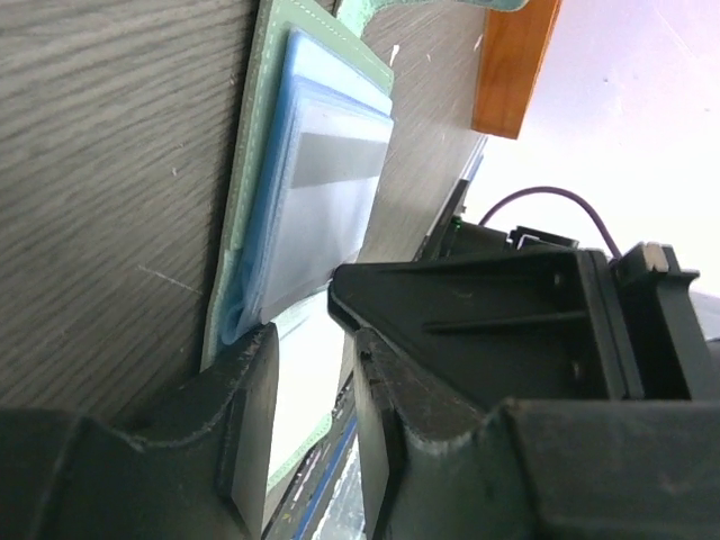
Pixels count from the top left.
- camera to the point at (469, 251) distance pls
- 491 mm
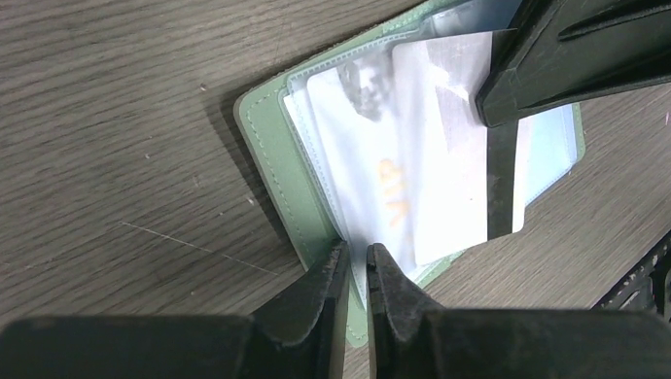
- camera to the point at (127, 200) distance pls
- 116 mm
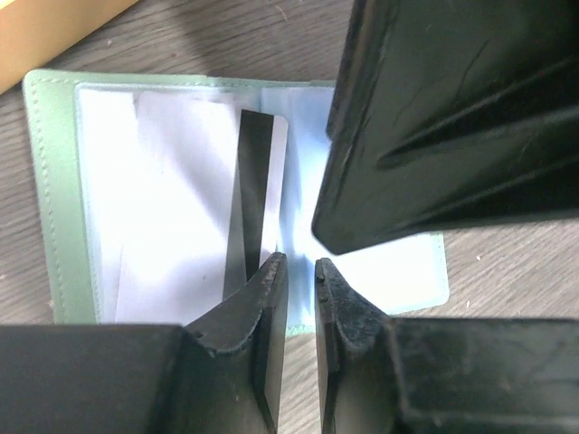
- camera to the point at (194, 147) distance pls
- 143 mm
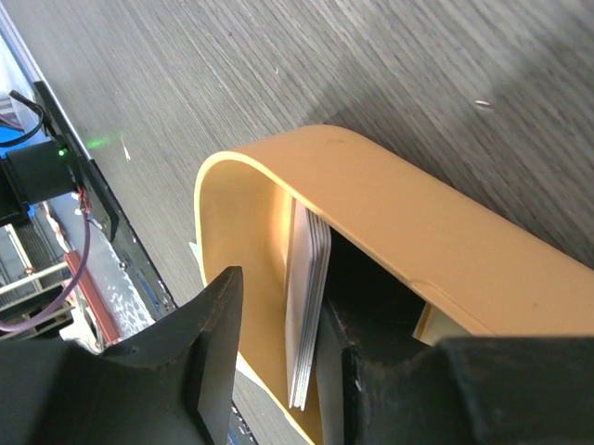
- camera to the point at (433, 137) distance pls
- 111 mm
